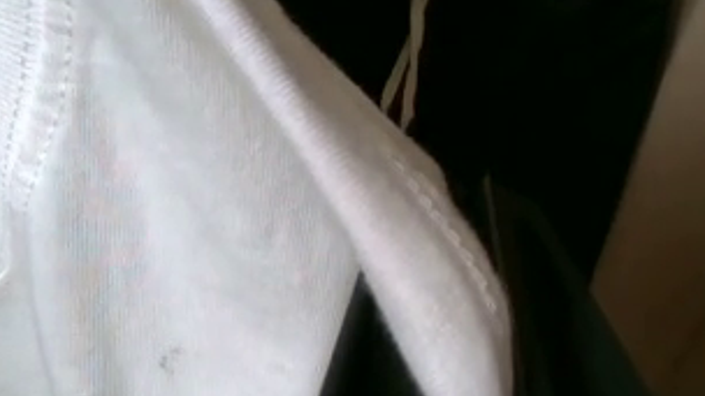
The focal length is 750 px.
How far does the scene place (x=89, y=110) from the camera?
153mm

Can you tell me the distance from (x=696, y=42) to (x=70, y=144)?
525 mm

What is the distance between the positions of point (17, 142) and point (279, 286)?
0.07m

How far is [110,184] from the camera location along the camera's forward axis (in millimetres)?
157

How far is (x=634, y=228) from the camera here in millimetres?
696

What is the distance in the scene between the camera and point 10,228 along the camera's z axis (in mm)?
181

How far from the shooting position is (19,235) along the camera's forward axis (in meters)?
0.18

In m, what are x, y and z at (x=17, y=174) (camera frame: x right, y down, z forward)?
(-0.074, -0.005, 0.170)

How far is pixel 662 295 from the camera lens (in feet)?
2.28

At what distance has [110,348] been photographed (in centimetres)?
17.2

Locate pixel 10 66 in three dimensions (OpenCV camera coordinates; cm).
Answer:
(-7.1, -2.7, 16.1)

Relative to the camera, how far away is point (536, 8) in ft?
1.86

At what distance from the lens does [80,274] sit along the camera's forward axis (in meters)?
0.17

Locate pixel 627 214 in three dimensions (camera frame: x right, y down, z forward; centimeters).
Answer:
(26.3, 1.6, 69.4)
